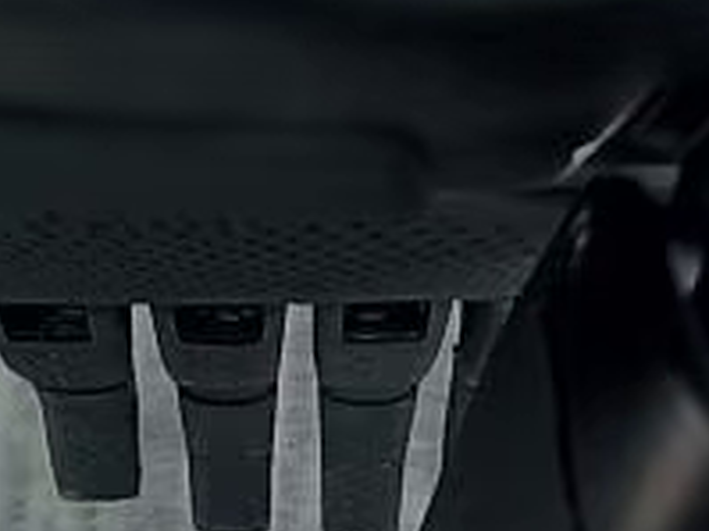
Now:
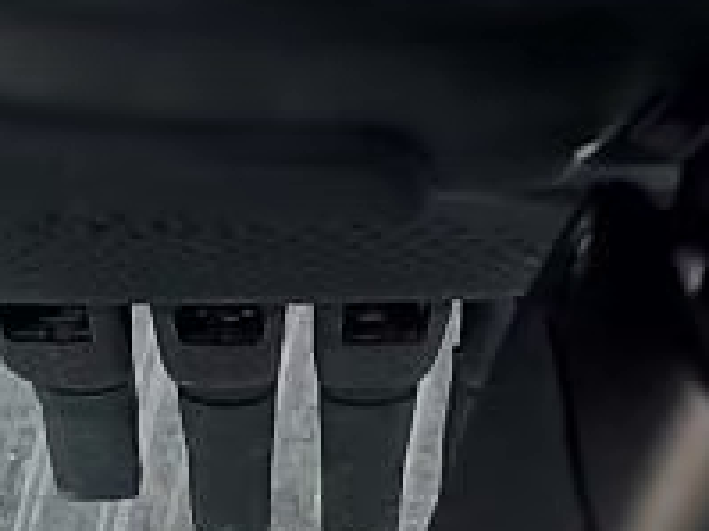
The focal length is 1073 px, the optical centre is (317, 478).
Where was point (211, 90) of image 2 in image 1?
on the gripper
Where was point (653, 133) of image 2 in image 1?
on the gripper
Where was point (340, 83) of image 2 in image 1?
on the gripper
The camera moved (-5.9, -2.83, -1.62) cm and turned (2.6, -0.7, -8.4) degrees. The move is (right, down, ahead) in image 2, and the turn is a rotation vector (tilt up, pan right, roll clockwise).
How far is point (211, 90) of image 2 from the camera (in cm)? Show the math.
In image 1: it moves with the camera, so can't triangulate
Depth ≈ 5.5 cm
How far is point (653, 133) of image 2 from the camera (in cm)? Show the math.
In image 1: it moves with the camera, so can't triangulate
Depth ≈ 5.8 cm
